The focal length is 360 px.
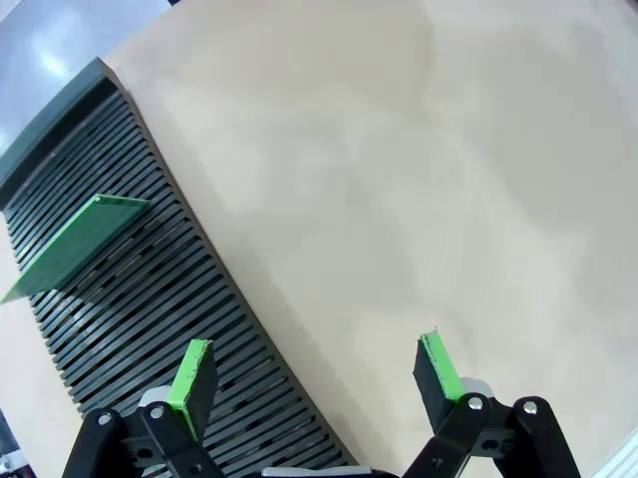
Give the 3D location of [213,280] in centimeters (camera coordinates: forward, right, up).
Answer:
(23.4, -7.0, -2.4)

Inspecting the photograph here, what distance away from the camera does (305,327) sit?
24.5cm

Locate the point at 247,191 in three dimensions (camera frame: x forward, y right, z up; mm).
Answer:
(261, -52, 39)

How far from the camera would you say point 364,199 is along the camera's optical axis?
252mm

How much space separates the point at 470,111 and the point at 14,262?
44.6 centimetres

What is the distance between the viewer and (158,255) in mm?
239

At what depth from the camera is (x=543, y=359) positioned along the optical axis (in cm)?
22.4

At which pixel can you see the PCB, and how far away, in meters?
(75, 244), 0.207 meters

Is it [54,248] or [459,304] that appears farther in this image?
[459,304]

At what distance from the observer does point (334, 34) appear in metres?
0.27

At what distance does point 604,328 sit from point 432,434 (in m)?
0.16

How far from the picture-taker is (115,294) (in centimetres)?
23.7

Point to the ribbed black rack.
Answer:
[151, 300]

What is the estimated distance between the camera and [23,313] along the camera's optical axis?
0.873 feet

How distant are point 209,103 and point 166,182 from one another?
81mm

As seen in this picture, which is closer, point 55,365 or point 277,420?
point 277,420

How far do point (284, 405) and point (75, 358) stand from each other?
0.18 meters

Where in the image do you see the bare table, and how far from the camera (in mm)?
(419,149), 253 mm

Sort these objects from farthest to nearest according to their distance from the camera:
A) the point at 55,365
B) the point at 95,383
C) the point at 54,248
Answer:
the point at 55,365
the point at 95,383
the point at 54,248

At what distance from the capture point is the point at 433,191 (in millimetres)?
248
